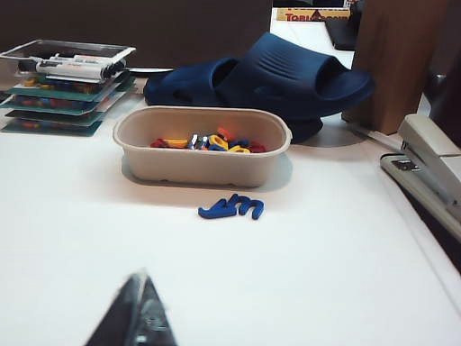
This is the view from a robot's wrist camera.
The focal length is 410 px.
Query: Suppose the image is mirrored so that its top and bottom trade places. Is the stapler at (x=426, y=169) then on the left or right side?
Result: Right
Query: Suppose the arm on whichever side of the frame is closer handles the beige tray at (x=148, y=124). Is that the right-side arm?
Result: No
Query: Which half of the photo should I crop off to keep the stapler, right or left?
Result: Left
